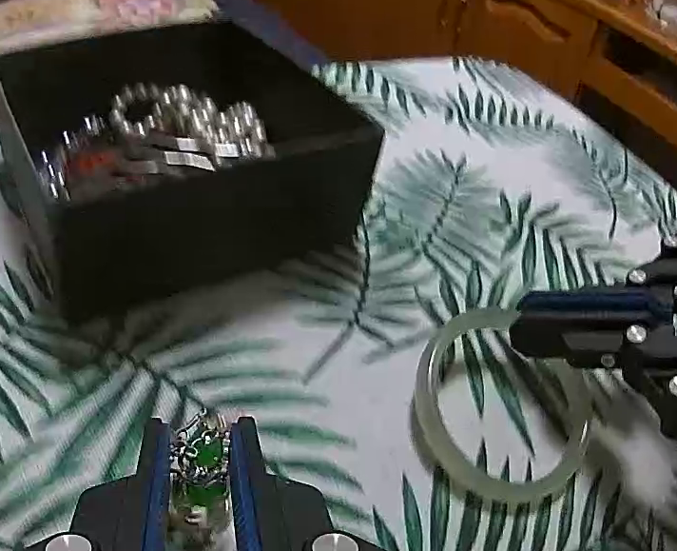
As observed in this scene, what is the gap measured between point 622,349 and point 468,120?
0.753 feet

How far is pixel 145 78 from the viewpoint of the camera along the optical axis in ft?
0.890

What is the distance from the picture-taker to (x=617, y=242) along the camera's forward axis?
31.1cm

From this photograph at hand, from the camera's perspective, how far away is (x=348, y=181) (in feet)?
0.736

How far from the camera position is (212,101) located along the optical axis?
0.977 feet

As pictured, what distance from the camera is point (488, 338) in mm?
233

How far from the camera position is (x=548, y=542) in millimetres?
173

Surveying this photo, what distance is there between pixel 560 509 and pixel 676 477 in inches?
2.64

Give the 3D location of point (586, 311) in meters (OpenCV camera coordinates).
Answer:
(0.090, 0.012, 0.198)

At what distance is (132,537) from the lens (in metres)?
0.079

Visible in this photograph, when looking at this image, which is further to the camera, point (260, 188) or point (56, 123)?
point (56, 123)

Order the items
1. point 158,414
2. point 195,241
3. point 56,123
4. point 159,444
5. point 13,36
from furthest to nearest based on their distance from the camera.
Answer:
point 13,36 → point 56,123 → point 195,241 → point 158,414 → point 159,444

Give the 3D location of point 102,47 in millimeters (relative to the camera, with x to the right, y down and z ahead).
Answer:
(-108, -111, 248)

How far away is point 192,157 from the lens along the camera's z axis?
241 millimetres

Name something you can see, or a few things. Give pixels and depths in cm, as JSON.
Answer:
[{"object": "wooden cabinet", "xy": [488, 4], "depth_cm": 130.2}, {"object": "black open box", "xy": [203, 223], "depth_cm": 19.2}]

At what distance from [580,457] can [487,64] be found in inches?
13.98

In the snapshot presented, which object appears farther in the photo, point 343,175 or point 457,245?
point 457,245

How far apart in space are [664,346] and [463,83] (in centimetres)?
29.8
